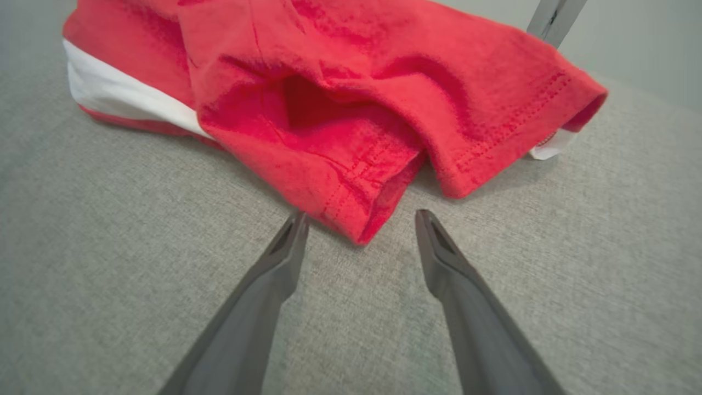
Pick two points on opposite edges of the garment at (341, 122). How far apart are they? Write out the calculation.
Physical size: about 25.9 cm
Opposite edges: (109, 122), (587, 122)
Size in the image = 587 - 109 = 478 px
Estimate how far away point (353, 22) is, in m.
0.138
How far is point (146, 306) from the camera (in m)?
0.110
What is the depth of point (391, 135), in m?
0.123
